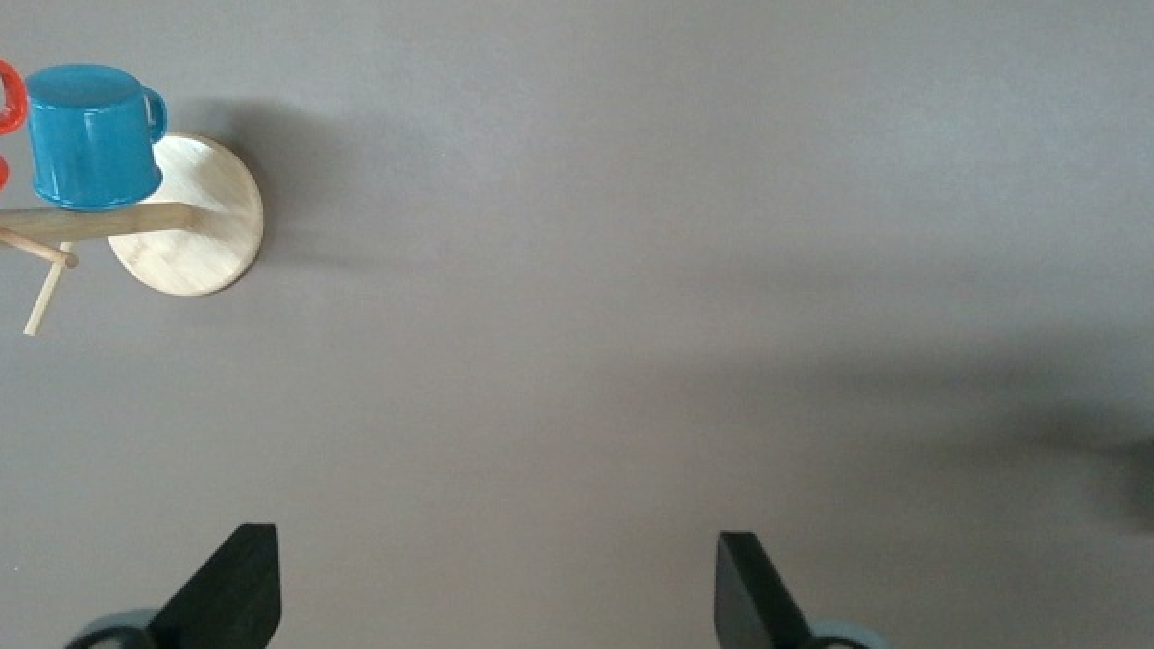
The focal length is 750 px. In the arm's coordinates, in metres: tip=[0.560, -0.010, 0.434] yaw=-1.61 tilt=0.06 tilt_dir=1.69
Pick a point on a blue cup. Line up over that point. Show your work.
Blue cup: pixel (98, 121)
Going straight down, the gripper lands at: (564, 316)
Error right in the image ~ -0.274 m
Error up in the image ~ 0.141 m
Image right, in the arm's axes = (cos(yaw), sin(yaw)) = (cos(-1.61), sin(-1.61)) = (-0.039, -0.999)
Image up, in the arm's axes = (-sin(yaw), cos(yaw)) = (0.999, -0.039)
Move = error right * image right + error up * image up = -0.274 * (-0.039, -0.999) + 0.141 * (0.999, -0.039) = (0.152, 0.268) m
New position = tip + move = (0.560, -0.010) + (0.152, 0.268) = (0.712, 0.258) m
Length of the move = sqrt(0.152**2 + 0.268**2) = 0.308 m
Lined up before the move (within 0.02 m)? 0.308 >= 0.02, so no
